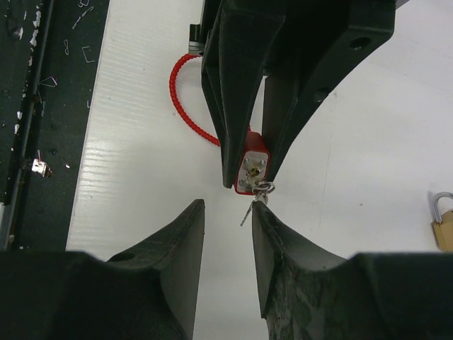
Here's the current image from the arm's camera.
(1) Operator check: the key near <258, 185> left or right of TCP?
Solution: right
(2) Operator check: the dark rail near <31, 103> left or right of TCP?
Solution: left
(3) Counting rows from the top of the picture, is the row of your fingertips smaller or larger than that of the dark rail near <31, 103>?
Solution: larger
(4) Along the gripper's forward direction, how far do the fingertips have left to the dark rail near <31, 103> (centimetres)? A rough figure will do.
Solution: 10 centimetres
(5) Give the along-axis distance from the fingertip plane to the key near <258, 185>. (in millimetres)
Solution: 22 millimetres
